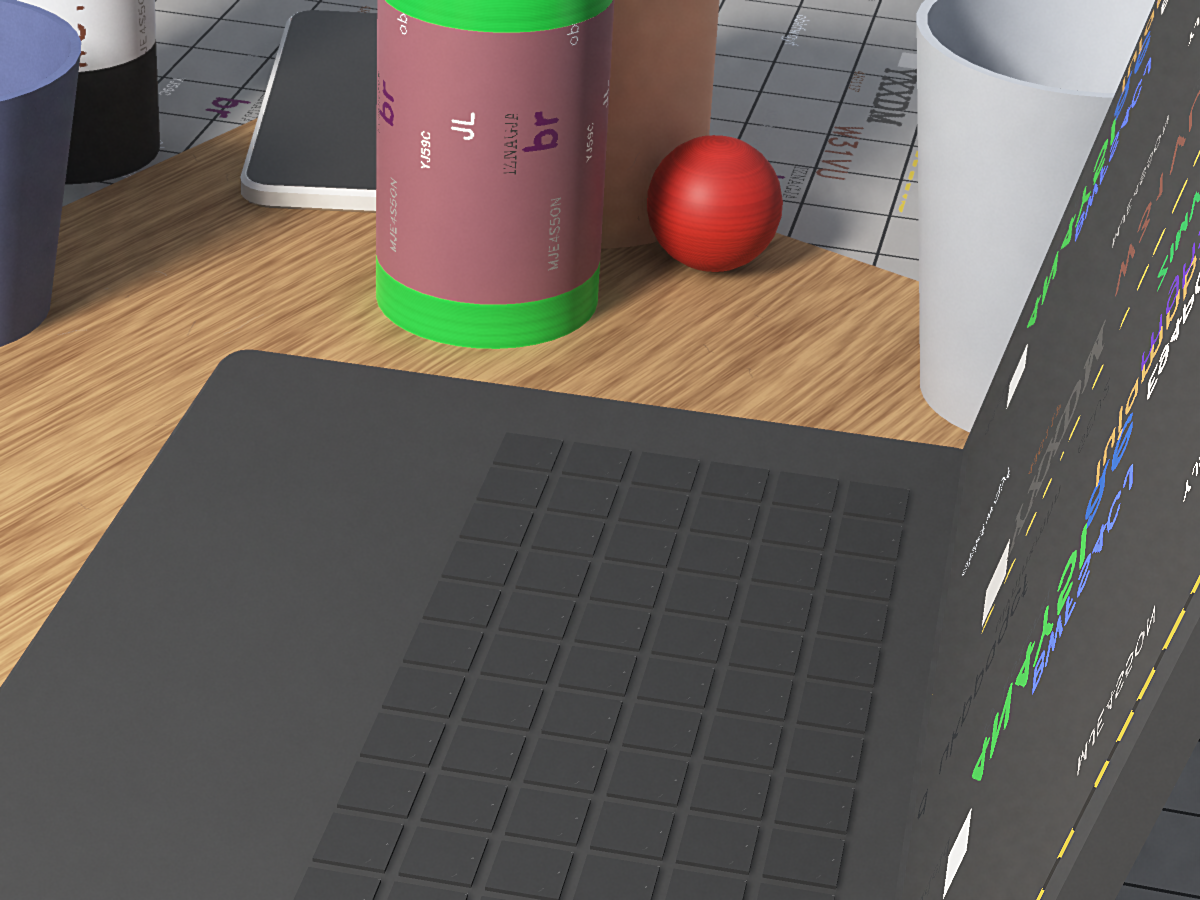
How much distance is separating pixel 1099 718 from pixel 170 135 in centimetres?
57.3

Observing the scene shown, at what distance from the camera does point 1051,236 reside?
2.352 feet

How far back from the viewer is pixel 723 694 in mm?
627

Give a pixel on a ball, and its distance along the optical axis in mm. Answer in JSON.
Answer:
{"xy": [714, 203], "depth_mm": 818}

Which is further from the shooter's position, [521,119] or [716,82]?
[716,82]

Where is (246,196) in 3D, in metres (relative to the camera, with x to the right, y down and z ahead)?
(-0.116, -0.083, 0.870)

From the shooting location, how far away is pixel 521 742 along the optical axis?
60.7 centimetres

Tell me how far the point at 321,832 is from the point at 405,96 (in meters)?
0.263

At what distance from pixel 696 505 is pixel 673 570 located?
0.106 feet

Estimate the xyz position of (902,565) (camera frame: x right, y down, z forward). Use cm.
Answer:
(7.8, 3.0, 68.1)

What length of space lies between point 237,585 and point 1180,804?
23.5cm

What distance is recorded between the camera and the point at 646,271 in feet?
2.768

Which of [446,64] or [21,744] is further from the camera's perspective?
[446,64]

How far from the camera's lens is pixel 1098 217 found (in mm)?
621

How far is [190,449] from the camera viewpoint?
2.340 ft

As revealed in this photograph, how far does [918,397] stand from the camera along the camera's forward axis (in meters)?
0.782

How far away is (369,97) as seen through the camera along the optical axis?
3.054 ft

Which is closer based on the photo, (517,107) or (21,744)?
(21,744)
